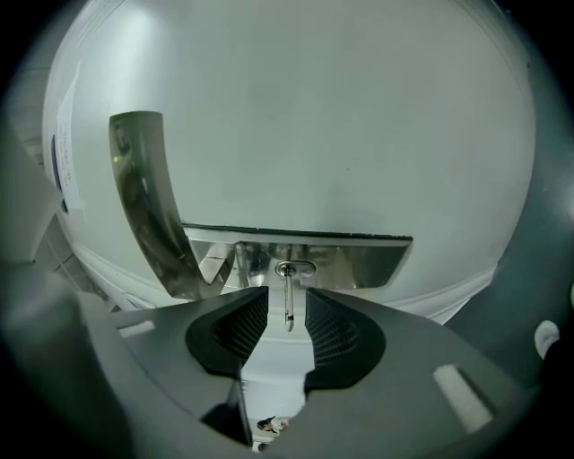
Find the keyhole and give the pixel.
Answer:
(295,269)

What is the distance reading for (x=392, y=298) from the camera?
205 mm

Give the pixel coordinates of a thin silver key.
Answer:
[288,314]
